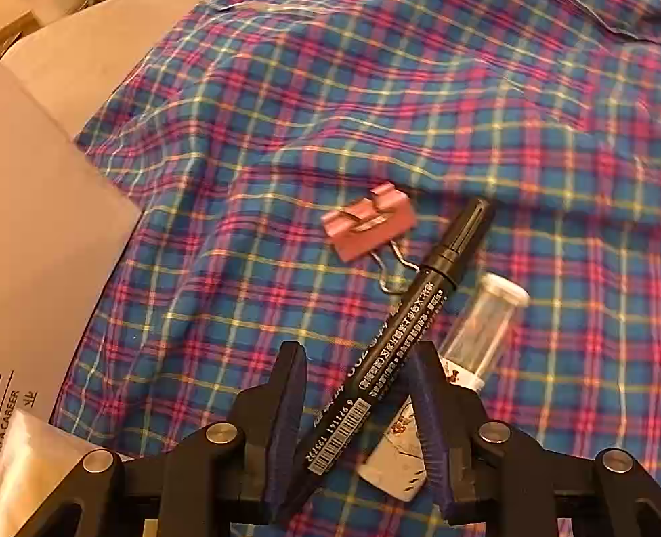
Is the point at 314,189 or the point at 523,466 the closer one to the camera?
the point at 523,466

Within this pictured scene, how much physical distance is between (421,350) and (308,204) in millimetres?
81

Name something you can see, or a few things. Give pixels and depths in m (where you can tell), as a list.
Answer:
- small clear vial (482,330)
- black marker (397,330): 0.132 m
- pink binder clip (370,221): 0.156 m

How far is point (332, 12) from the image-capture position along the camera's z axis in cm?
18.3

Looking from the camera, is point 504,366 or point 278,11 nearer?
point 504,366

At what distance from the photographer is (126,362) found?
164 millimetres

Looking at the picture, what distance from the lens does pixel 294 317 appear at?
156mm

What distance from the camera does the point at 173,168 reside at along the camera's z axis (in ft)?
0.598

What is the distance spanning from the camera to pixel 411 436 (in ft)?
0.396

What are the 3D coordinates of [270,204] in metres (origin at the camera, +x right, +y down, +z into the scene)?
(-0.025, -0.026, 0.171)

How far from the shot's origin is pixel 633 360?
11.5cm

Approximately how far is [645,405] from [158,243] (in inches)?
8.05

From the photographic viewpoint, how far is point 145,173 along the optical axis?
19.9cm

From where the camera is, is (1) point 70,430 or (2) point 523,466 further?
(1) point 70,430

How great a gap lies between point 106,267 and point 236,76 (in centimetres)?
11.1

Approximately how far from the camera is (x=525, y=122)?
145mm

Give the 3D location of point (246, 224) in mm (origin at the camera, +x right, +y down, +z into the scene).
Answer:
(-35, -18, 167)

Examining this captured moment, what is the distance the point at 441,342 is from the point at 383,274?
0.111ft
